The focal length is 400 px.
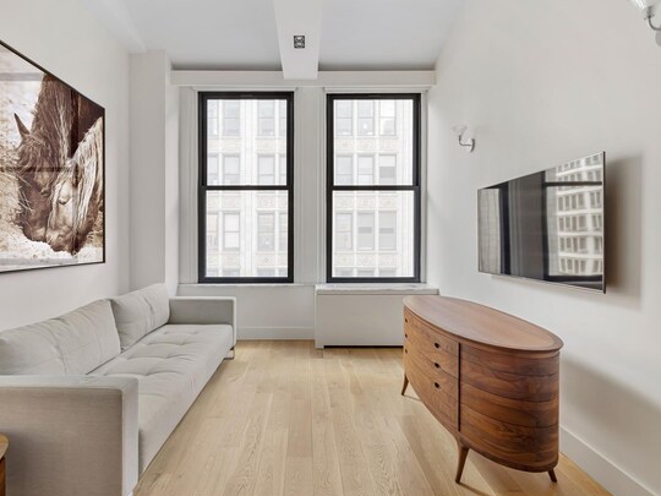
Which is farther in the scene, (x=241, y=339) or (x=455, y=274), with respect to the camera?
(x=241, y=339)

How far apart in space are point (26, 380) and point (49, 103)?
186cm

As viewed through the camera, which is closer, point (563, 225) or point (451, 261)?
point (563, 225)

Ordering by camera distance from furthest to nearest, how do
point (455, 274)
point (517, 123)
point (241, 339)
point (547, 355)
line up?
point (241, 339) > point (455, 274) > point (517, 123) > point (547, 355)

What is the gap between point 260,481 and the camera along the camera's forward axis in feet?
6.34

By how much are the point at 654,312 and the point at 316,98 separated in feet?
12.3

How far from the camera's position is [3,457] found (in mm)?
1357

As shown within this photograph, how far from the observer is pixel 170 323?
3611mm

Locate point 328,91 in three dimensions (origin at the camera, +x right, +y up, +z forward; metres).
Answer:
(-0.03, 1.80, 4.59)

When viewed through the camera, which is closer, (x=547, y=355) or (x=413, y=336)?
(x=547, y=355)

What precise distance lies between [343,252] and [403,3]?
2.57 m

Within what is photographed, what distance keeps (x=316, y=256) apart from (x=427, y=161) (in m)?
1.68

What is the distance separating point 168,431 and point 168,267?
92.8 inches

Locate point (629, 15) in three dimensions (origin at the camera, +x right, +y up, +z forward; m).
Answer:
(1.29, 1.01, 1.79)

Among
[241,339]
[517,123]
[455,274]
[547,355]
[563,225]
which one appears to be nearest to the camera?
[547,355]

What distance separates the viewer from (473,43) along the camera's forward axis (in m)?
3.38

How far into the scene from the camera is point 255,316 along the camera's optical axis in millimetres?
4516

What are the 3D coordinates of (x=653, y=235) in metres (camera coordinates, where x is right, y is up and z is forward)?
(1.33, 0.05, 1.72)

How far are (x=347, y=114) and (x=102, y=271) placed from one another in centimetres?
307

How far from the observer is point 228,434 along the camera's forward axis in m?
2.38

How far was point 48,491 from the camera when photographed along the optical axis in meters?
1.50

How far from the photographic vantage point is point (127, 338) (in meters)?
2.87

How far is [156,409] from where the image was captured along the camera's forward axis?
6.18 ft
